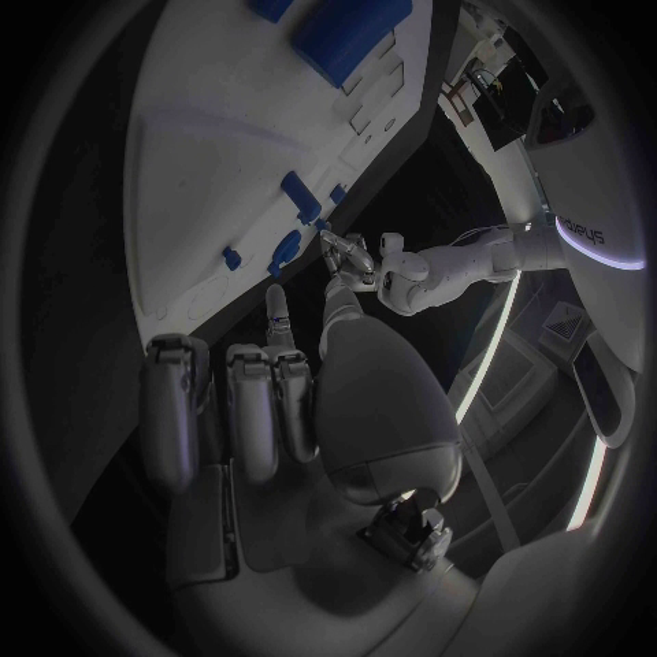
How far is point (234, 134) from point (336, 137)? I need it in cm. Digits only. 14.2
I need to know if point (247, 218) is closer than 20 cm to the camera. yes
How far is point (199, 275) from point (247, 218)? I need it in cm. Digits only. 5.7
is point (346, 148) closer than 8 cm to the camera no
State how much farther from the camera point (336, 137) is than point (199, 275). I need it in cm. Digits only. 3.0
